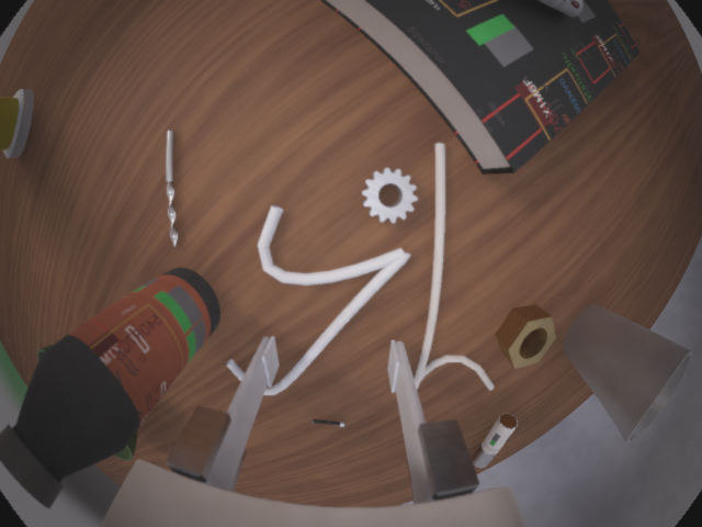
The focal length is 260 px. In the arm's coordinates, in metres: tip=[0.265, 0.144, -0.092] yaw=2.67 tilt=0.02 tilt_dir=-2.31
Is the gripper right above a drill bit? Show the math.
Drill bit: at (170, 182)
Going straight down, the gripper lands at: (333, 347)
Gap right in the picture: about -0.100 m
Gap up in the picture: about 0.106 m
Picture right, in the arm's axes = (cos(yaw), sin(yaw)) = (cos(2.67), sin(2.67)) = (-0.891, 0.454)
Picture up, in the arm's axes = (-sin(yaw), cos(yaw)) = (-0.454, -0.891)
Move = gap right * picture right + gap up * picture up = -0.100 * (-0.891, 0.454) + 0.106 * (-0.454, -0.891) = (0.041, -0.140) m
New position = tip + move = (0.265, 0.144) + (0.041, -0.140) = (0.306, 0.004) m
Distance to move = sqrt(0.041^2 + (-0.140)^2) = 0.146 m
Lined up (within 0.02 m)? 0.146 >= 0.02, so no
